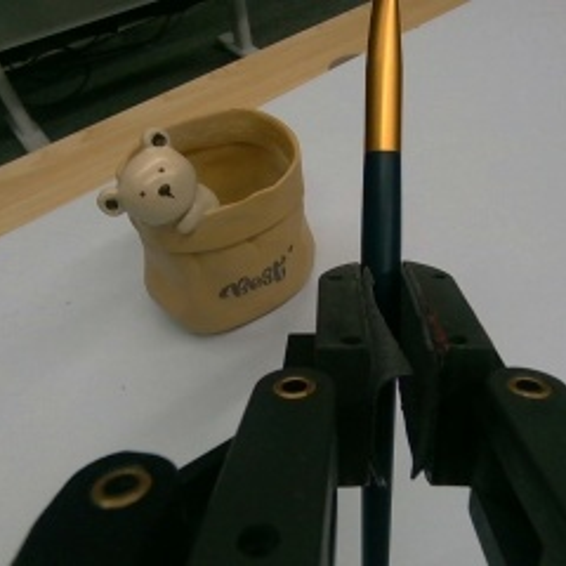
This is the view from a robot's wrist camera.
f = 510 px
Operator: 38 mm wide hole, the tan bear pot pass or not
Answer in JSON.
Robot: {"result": false}
